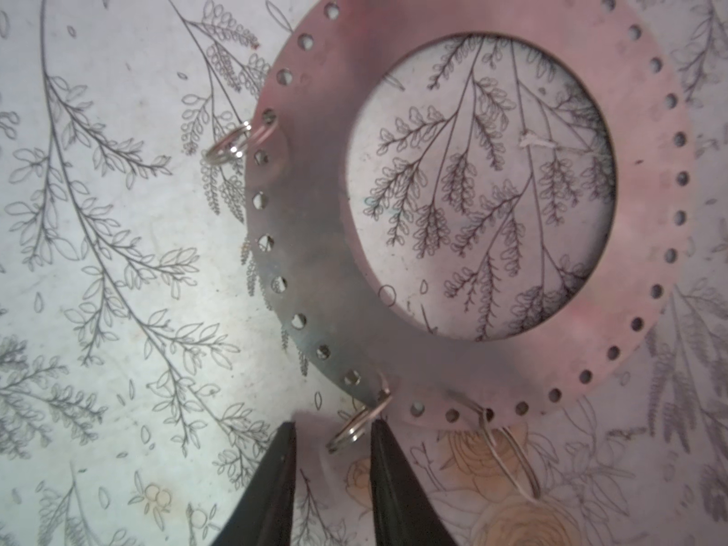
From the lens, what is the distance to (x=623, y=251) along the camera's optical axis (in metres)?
0.105

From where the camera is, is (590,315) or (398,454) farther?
(590,315)

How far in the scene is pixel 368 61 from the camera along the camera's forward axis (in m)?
0.091

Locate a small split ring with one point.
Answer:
[354, 428]

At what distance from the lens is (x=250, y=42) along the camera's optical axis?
8.7cm

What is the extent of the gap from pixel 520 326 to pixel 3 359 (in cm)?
16.2

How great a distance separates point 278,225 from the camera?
92mm

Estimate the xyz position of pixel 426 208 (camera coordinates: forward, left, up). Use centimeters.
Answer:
(9.7, -1.9, 1.9)

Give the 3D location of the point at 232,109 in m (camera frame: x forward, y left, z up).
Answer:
(0.088, 0.040, 0.046)

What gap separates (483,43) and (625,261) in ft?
0.256

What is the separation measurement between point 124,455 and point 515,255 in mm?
137

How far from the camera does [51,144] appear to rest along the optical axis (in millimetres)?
82

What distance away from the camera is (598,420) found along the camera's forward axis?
109 mm

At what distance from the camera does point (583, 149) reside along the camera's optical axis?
0.335 feet

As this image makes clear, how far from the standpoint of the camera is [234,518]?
0.195ft

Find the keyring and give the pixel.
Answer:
(313, 264)

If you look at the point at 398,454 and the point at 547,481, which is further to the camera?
the point at 547,481

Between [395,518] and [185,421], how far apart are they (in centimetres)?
6.9
